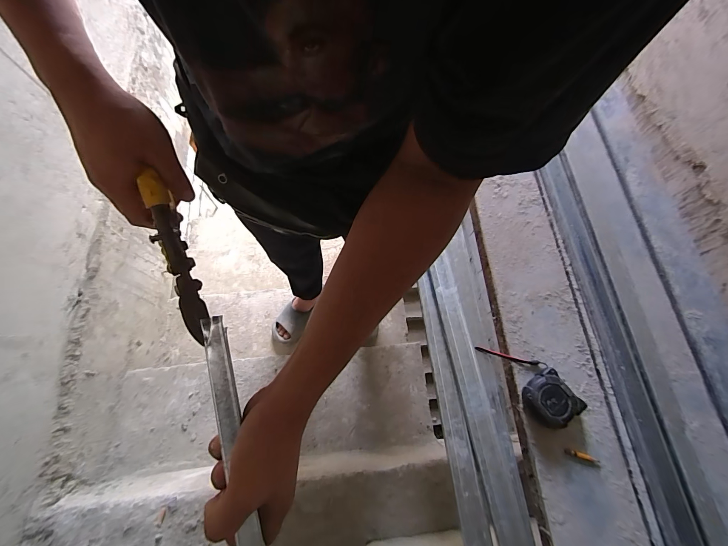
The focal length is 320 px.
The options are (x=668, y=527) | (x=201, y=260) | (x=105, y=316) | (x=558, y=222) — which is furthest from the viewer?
(x=201, y=260)

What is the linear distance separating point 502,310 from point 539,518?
0.362 meters

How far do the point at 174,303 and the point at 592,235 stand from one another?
1397mm

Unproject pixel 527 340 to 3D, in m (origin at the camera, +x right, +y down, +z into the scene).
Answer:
(0.317, 0.132, 0.612)

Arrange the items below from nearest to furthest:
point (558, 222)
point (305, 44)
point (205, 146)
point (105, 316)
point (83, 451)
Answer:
point (305, 44) < point (205, 146) < point (558, 222) < point (83, 451) < point (105, 316)

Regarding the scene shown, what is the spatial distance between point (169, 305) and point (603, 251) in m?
1.412

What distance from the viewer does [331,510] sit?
74.1cm

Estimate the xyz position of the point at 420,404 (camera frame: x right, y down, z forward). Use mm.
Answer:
(181, 422, 1016)

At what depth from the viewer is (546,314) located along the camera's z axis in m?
0.634

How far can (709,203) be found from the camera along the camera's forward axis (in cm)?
123.7

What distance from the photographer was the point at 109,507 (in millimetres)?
698

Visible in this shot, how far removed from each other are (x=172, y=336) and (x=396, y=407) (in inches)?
34.49

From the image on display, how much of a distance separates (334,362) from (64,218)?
965 millimetres

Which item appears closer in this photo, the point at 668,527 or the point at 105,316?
the point at 668,527

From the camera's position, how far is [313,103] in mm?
288

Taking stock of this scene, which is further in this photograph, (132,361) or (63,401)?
(132,361)

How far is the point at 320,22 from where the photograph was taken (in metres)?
0.207

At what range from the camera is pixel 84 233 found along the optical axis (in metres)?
0.882

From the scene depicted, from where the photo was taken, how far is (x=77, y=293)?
83.9cm

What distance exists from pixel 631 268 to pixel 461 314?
390mm

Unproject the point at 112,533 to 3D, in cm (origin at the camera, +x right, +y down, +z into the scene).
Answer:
(-54.0, 55.9, 67.6)

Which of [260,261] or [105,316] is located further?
[260,261]

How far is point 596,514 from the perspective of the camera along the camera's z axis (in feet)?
1.675
